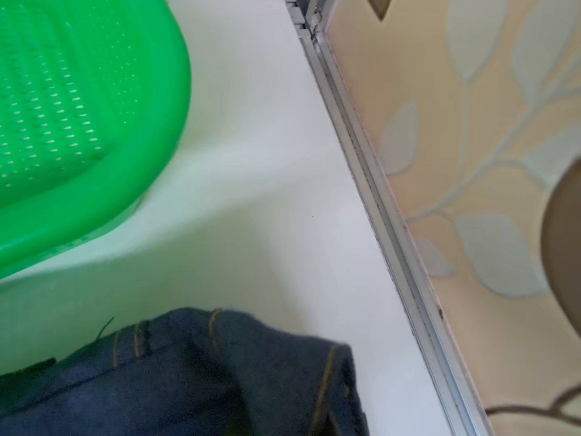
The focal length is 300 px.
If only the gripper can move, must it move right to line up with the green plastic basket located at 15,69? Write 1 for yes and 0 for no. 0
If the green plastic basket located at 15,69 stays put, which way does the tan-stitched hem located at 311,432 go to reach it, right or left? Left
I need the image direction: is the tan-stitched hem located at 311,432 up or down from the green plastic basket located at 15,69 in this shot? Down
